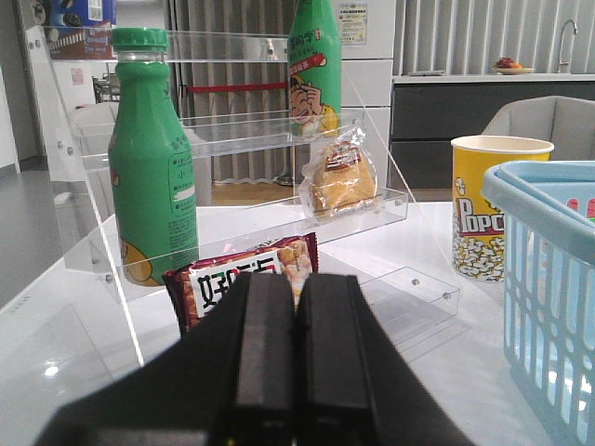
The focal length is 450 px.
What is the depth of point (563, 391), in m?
0.324
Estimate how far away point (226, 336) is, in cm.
8.5
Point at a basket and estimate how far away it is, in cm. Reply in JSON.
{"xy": [546, 199], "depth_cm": 30.8}
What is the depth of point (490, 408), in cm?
38.1
